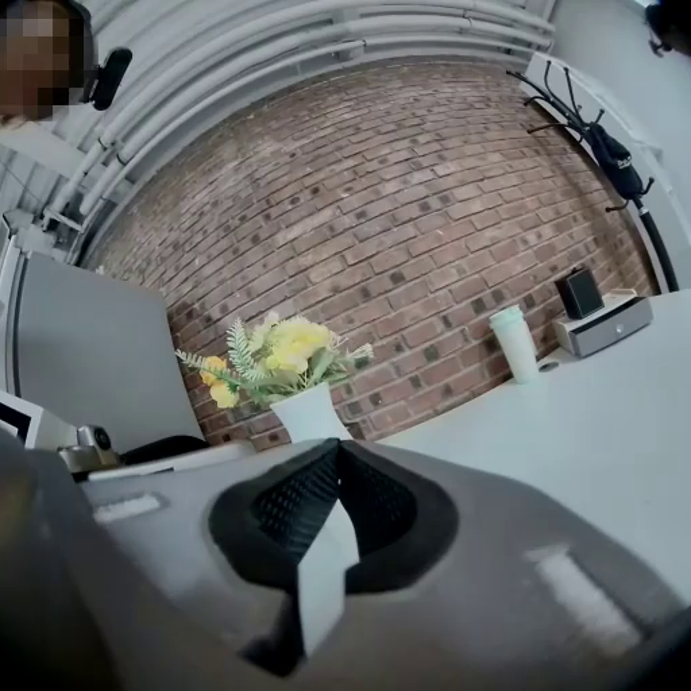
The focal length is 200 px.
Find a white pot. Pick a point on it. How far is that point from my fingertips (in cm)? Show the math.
Where the fingertips would meet: pixel (321, 436), depth ~ 10.7 cm
White pot: pixel (309, 416), depth ~ 22.8 cm
Forward = object depth - fingertip depth = 22.8 - 10.7 = 12.1 cm
Right of the fingertips ~ -2.2 cm
Down from the fingertips ~ 3.5 cm
Straight-line distance = sqrt(forward**2 + right**2 + down**2) = sqrt(12.1**2 + (-2.2)**2 + 3.5**2) = 12.8 cm
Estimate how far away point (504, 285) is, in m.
0.513
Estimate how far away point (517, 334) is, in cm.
40.8
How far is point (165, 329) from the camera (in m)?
0.617
